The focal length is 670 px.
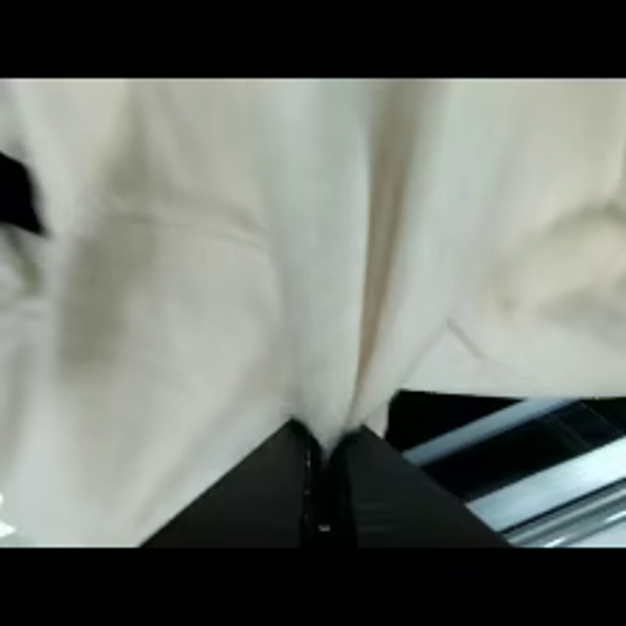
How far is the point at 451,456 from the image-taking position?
372 mm

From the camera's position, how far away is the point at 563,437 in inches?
14.83

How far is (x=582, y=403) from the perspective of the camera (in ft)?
1.22

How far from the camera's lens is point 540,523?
38.7 centimetres

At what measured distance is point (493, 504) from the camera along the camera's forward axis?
1.247ft

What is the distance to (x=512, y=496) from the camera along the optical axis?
380mm

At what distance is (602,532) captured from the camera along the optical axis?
384mm

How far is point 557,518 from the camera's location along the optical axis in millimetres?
387

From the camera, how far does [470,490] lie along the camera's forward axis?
0.38 m
